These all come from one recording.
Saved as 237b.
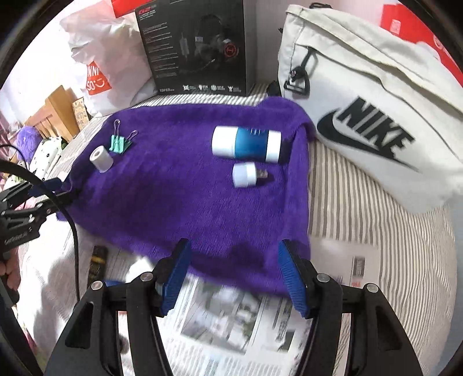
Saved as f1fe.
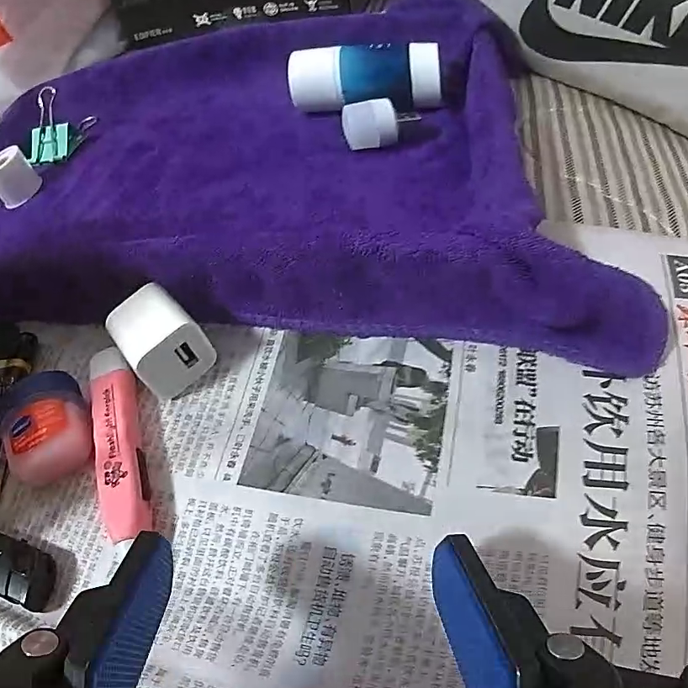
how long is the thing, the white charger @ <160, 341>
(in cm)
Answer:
The object referred to as the white charger @ <160, 341> is roughly 4.0 cm long.
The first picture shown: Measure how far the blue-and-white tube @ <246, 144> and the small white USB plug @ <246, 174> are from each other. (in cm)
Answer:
Going straight from the blue-and-white tube @ <246, 144> to the small white USB plug @ <246, 174> covers 3.5 cm.
